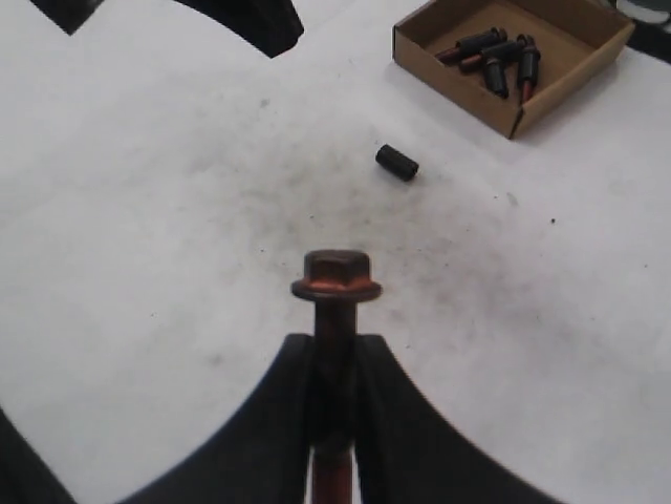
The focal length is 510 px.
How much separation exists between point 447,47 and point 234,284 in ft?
1.134

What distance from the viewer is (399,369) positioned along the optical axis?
0.096 meters

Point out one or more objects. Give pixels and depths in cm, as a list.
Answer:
- bolt (336, 289): 11.0 cm

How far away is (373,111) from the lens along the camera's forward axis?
0.530m

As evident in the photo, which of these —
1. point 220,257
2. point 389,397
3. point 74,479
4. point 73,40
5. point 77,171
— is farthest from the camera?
point 73,40

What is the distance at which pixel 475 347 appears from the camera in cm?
39.7

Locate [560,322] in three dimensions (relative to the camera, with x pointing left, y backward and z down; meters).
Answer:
(-0.176, -0.405, 0.073)

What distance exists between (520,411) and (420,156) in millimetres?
242

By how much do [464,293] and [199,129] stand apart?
304 mm

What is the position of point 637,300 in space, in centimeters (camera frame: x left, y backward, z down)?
(-24.1, -41.4, 5.7)

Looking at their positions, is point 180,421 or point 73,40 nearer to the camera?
point 180,421

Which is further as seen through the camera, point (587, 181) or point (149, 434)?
point (587, 181)

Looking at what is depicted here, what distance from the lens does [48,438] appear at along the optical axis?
1.208 ft

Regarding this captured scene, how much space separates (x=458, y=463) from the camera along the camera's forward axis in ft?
0.227

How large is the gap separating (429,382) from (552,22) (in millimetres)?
426

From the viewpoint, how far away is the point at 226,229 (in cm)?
45.9

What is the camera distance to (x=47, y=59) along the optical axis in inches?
22.74

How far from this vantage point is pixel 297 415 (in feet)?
0.271
